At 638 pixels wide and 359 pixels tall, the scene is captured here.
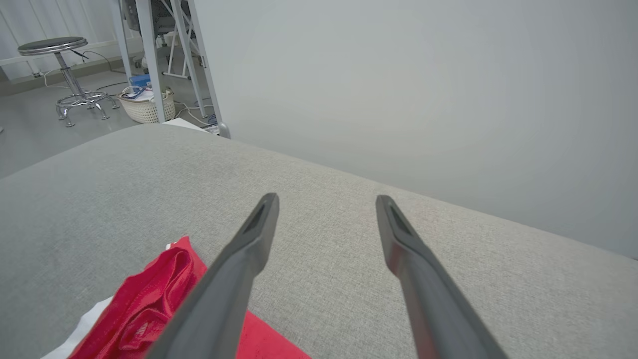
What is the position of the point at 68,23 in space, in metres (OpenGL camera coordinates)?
(-2.509, 1.569, -2.294)

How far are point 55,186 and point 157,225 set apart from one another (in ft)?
0.789

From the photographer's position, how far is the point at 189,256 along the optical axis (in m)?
0.215

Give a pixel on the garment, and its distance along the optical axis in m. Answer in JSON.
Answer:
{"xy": [149, 303], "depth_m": 0.185}

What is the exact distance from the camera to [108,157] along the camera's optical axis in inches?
17.66

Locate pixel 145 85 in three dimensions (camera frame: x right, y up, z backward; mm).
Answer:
(-1147, 627, -1597)

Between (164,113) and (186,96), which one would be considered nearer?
(164,113)

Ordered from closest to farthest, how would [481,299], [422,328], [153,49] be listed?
[422,328] < [481,299] < [153,49]

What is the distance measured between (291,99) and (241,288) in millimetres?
641

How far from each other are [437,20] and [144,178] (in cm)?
55.7

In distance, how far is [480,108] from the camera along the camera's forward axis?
450 mm

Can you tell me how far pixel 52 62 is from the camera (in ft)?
7.128

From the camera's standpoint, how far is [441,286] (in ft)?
0.214

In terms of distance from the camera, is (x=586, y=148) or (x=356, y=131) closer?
(x=586, y=148)

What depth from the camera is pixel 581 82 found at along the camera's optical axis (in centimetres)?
36.0

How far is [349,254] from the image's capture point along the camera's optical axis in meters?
0.278

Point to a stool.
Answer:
[65, 75]

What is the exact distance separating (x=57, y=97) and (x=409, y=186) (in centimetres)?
299.2

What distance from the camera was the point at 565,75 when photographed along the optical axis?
36.5 centimetres
